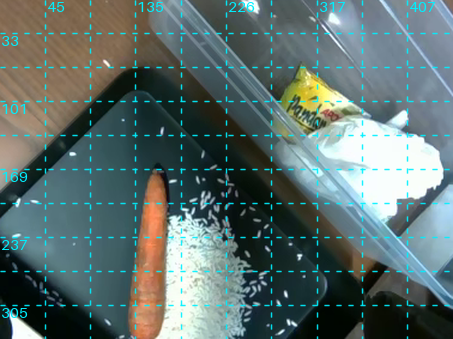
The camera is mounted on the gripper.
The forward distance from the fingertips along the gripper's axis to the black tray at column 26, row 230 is 173 mm.
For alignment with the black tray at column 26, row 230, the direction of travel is left.
